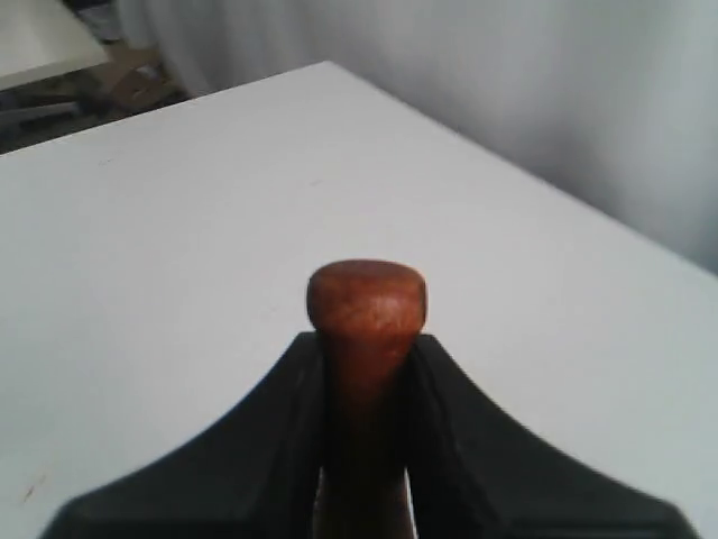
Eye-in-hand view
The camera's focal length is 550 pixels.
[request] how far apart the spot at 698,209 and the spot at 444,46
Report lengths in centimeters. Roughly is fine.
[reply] 39 centimeters
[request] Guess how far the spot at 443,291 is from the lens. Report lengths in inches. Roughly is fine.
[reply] 20 inches
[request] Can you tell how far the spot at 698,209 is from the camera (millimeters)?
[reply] 565 millimeters
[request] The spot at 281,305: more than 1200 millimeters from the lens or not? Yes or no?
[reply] no
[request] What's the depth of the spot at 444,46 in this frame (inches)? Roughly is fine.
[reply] 31 inches
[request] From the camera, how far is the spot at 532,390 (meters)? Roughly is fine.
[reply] 0.42 meters
